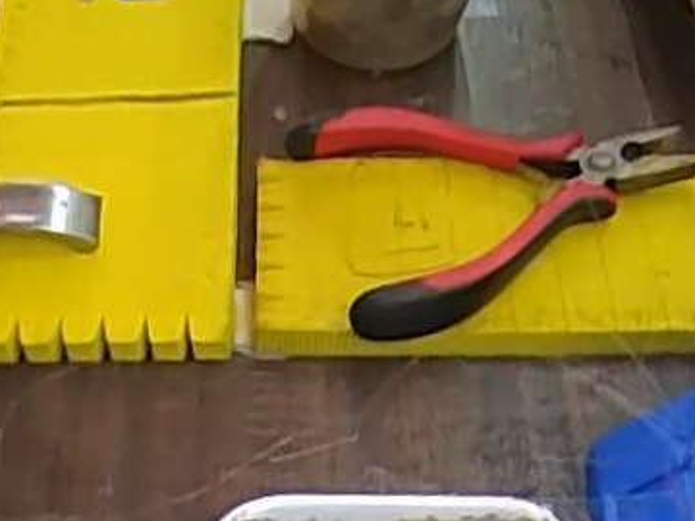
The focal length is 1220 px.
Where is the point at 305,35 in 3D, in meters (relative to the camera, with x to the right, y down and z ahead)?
(-0.014, -0.074, 0.406)

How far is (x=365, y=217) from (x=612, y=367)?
0.081 m

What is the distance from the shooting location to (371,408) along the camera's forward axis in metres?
0.314

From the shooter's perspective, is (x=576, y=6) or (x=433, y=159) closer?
(x=433, y=159)

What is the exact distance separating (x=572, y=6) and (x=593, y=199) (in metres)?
0.115

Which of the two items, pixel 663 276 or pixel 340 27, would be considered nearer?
pixel 663 276

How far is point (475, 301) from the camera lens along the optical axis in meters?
0.319

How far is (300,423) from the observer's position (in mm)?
312

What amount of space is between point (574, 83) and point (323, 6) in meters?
0.087

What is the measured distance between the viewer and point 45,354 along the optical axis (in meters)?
0.323

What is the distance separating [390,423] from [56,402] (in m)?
0.087

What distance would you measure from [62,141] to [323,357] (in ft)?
0.346

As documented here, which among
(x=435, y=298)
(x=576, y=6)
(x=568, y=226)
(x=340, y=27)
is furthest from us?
(x=576, y=6)

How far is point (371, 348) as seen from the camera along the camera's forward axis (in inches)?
12.97

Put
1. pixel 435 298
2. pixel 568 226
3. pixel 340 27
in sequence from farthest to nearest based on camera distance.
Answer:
pixel 340 27 > pixel 568 226 > pixel 435 298

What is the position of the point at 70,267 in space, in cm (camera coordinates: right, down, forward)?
(-7.6, 0.2, 33.6)

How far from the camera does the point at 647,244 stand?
0.340 metres

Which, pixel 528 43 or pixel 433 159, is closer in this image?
pixel 433 159

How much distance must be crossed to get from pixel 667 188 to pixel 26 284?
0.183m

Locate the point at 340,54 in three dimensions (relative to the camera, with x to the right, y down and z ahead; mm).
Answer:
(-2, -67, 402)

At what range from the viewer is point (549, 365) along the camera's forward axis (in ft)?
1.069

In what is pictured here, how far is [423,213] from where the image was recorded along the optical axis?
348 millimetres

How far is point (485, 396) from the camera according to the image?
317 mm
